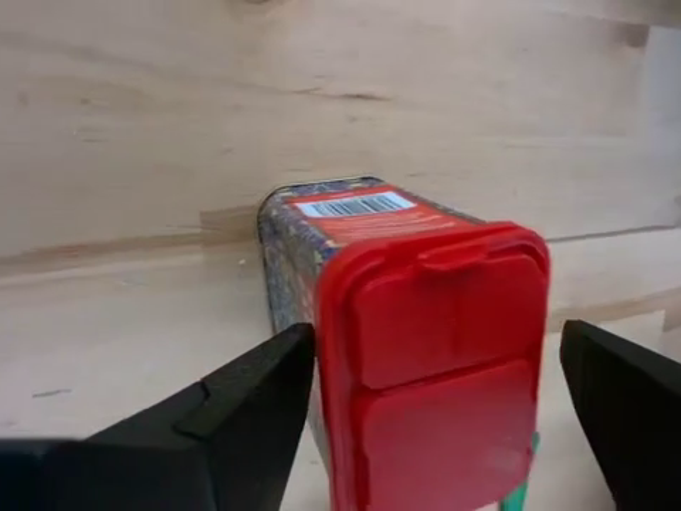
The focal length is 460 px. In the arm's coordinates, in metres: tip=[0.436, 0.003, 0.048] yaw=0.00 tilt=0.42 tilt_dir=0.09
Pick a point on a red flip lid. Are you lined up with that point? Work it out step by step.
Red flip lid: pixel (422, 341)
Spot straight below the gripper: (439, 340)
Error right in the image ≈ -0.016 m
Error up in the image ≈ 0.013 m
Image right, in the arm's axes = (cos(yaw), sin(yaw)) = (cos(0.00), sin(0.00)) = (1.000, 0.000)
Image up, in the arm's axes = (-sin(yaw), cos(yaw)) = (0.000, 1.000)
Move = error right × image right + error up × image up = -0.016 × (1.000, 0.000) + 0.013 × (0.000, 1.000) = (-0.016, 0.013) m
Target = tip + move = (0.436, 0.003) + (-0.016, 0.013) = (0.420, 0.016) m
Length of the move = √((-0.016)² + 0.013²) = 0.021 m
Lined up (within 0.02 m)? 0.021 ≥ 0.02, so no
